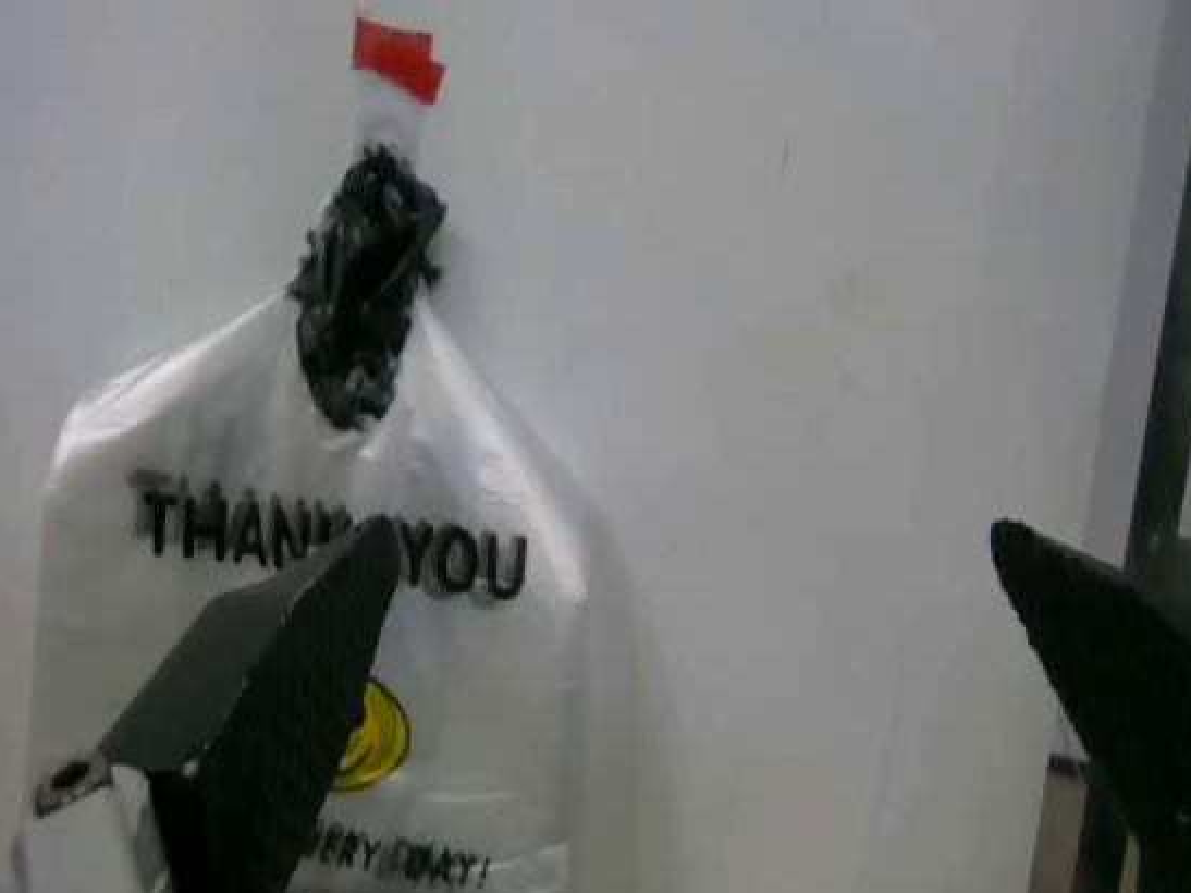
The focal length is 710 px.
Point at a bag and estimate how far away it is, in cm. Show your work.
Location: (244, 445)
Opposite edges: (43, 513), (580, 543)
Size in pixels = √((580 − 43)² + (543 − 513)²) = 538 px
Physical size ≈ 32.4 cm
Depth = focal length × physical size / size in pixels = 710 × 32.4 / 538 = 42.8 cm
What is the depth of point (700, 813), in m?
0.48
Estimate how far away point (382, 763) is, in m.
0.43
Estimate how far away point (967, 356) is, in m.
0.48
